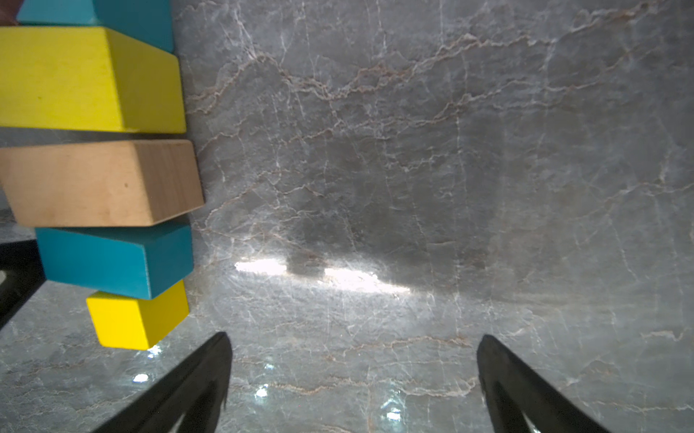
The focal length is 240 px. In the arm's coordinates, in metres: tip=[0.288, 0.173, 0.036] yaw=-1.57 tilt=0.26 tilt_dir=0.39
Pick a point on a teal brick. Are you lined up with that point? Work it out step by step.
Teal brick: pixel (131, 262)
Going straight down, the gripper lands at: (358, 305)
Error right in the picture ≈ -0.091 m
Error up in the picture ≈ 0.028 m
Picture right, in the arm's axes = (cos(yaw), sin(yaw)) = (cos(-1.57), sin(-1.57)) = (0.001, -1.000)
Picture up, in the arm's axes = (-sin(yaw), cos(yaw)) = (1.000, 0.001)
Move = error right × picture right + error up × picture up = -0.091 × (0.001, -1.000) + 0.028 × (1.000, 0.001) = (0.028, 0.091) m
Target = tip + move = (0.288, 0.173) + (0.028, 0.091) = (0.316, 0.264) m
Distance to move = √(0.028² + 0.091²) = 0.095 m
Lined up (within 0.02 m)? 0.095 ≥ 0.02, so no
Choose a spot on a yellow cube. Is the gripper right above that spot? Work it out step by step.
Yellow cube: pixel (133, 322)
Going straight down, the gripper lands at: (358, 305)
Error right in the picture ≈ -0.099 m
Error up in the picture ≈ -0.001 m
Picture right, in the arm's axes = (cos(yaw), sin(yaw)) = (cos(-1.57), sin(-1.57)) = (0.001, -1.000)
Picture up, in the arm's axes = (-sin(yaw), cos(yaw)) = (1.000, 0.001)
Move = error right × picture right + error up × picture up = -0.099 × (0.001, -1.000) + (-0.001) × (1.000, 0.001) = (-0.001, 0.099) m
Target = tip + move = (0.288, 0.173) + (-0.001, 0.099) = (0.287, 0.272) m
Distance to move = √((-0.001)² + 0.099²) = 0.099 m
Lined up (within 0.02 m)? 0.099 ≥ 0.02, so no
